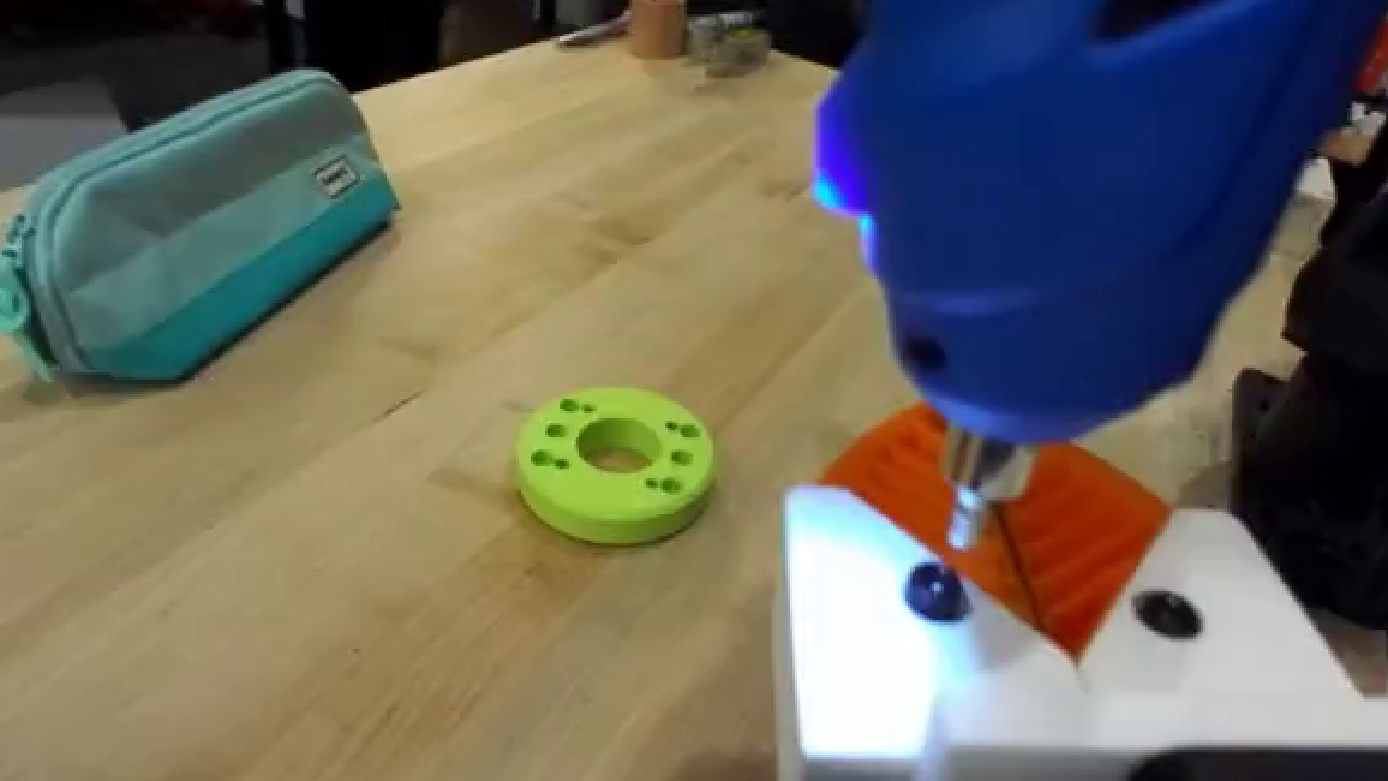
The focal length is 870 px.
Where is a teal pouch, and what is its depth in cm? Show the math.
Location: (188, 224)
Edges: (134, 133), (237, 339)
Size in pixels = sqrt((237 - 134)^2 + (339 - 133)^2) = 230 px
Real size ≈ 10.3 cm
Distance = focal length * real size / size in pixels = 870 * 10.3 / 230 = 39.0 cm
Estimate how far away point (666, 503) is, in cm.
35.6
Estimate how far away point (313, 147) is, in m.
0.476
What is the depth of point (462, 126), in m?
0.659
